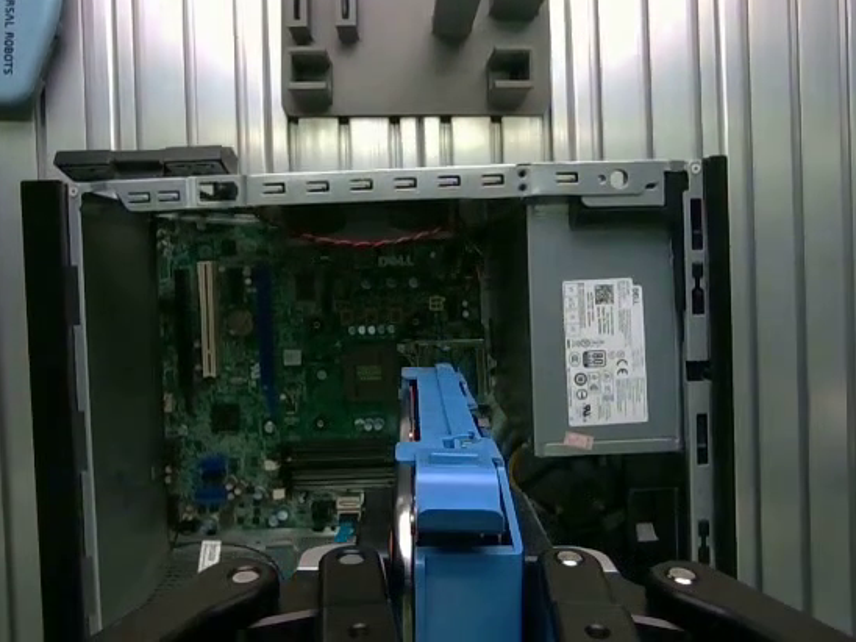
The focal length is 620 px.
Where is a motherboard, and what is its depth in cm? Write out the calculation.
Location: (289, 333)
Edges: (163, 381), (487, 369)
Span in pixels = √((487 − 163)² + (381 − 369)²) = 324 px
True span ≈ 24.2 cm
Depth = focal length × true span ÷ span in pixels = 620 × 24.2 ÷ 324 = 46.3 cm
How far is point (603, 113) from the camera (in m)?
0.486
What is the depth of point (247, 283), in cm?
45.8
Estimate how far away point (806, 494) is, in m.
0.492
